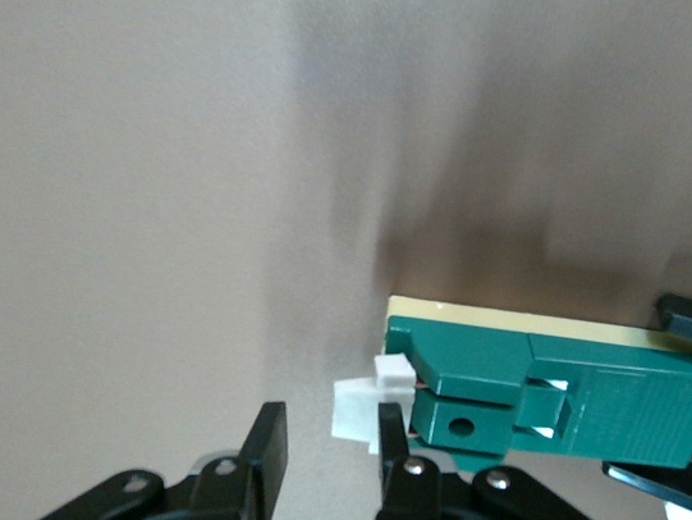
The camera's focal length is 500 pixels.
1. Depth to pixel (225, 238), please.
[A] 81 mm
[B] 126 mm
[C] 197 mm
[C]
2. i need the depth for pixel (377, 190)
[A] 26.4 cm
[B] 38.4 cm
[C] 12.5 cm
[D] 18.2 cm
[D]
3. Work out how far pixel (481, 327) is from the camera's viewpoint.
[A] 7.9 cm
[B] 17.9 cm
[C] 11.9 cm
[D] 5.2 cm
[B]
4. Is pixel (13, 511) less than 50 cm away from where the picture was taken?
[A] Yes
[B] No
[A]
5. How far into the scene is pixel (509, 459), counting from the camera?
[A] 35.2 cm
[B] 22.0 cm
[B]
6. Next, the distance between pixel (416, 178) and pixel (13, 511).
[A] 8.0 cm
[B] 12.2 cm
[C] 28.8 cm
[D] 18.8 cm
[C]
